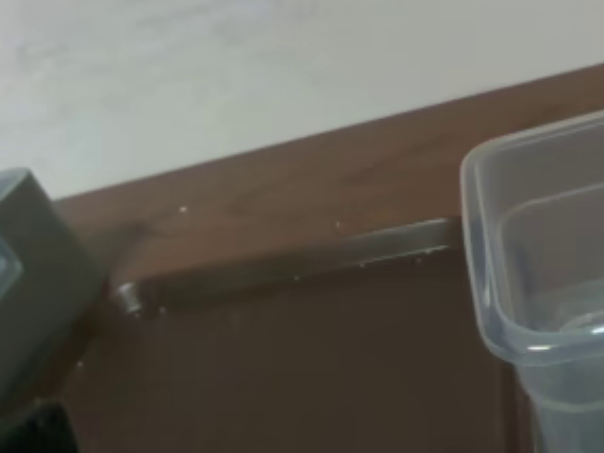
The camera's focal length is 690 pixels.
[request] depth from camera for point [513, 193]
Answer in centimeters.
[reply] 29.2
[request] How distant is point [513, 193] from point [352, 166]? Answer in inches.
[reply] 11.1
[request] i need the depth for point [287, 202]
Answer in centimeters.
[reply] 55.2
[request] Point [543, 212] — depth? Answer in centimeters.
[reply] 29.8
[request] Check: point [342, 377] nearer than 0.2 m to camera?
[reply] nope
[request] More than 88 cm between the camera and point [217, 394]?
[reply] nope
